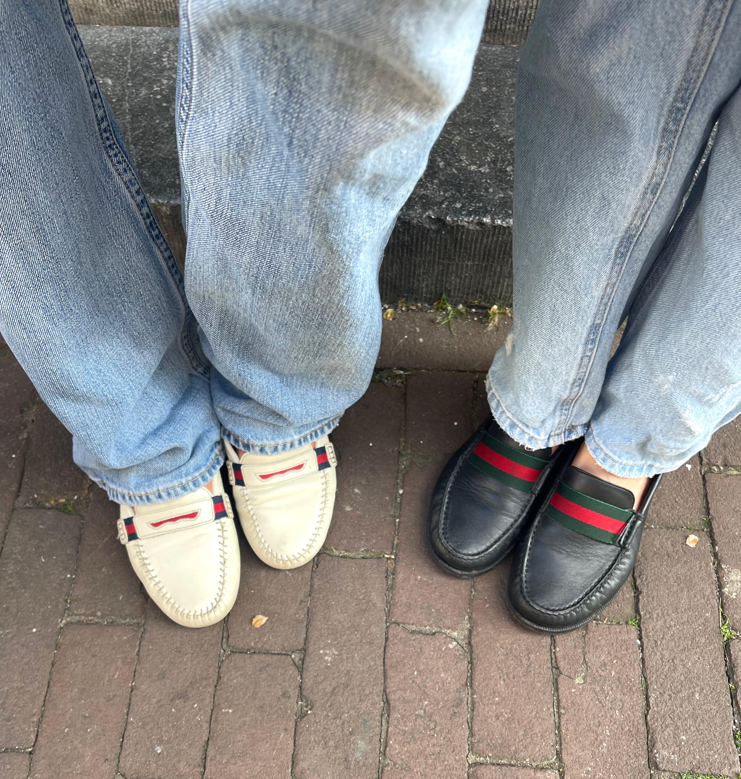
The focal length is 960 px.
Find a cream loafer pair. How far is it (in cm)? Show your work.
Pixel: (209, 536)
Opposite edges: (142, 581), (335, 464)
Size in pixels = √((335 - 142)² + (581 - 464)²) = 226 px
Actual size ≈ 20.8 cm
Depth = focal length · actual size / size in pixels = 960 · 20.8 / 226 = 88.4 cm
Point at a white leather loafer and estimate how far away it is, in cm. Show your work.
Pixel: (186, 554)
Opposite edges: (167, 501), (211, 624)
Size in pixels = √((211 - 167)² + (624 - 501)²) = 131 px
Actual size ≈ 11.9 cm
Depth = focal length · actual size / size in pixels = 960 · 11.9 / 131 = 87.2 cm
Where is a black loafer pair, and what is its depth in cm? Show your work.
Pixel: (541, 527)
Opposite edges: (441, 474), (625, 579)
Size in pixels = √((625 - 441)² + (579 - 474)²) = 212 px
Actual size ≈ 19.4 cm
Depth = focal length · actual size / size in pixels = 960 · 19.4 / 212 = 87.8 cm
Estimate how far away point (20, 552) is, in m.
0.913
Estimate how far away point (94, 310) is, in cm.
75.1
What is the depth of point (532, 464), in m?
0.889
